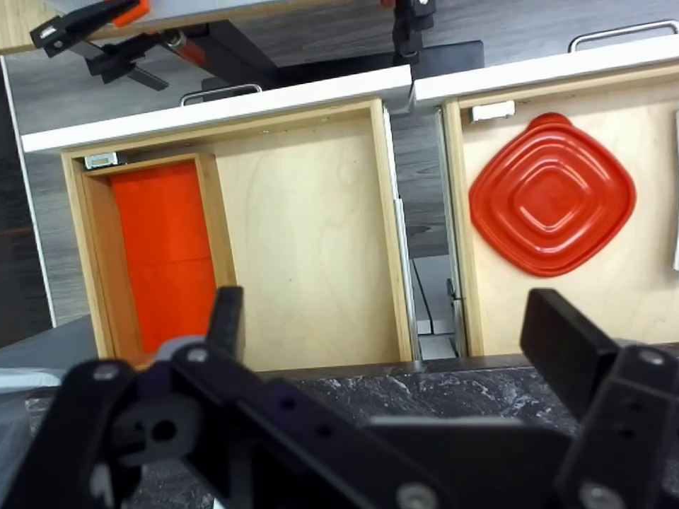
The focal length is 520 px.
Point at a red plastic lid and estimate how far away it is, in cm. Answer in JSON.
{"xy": [551, 197], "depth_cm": 59.9}
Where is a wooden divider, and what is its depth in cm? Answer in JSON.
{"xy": [216, 218], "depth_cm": 65.0}
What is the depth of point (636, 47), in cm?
47.9
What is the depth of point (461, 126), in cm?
54.4
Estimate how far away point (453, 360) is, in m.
0.524
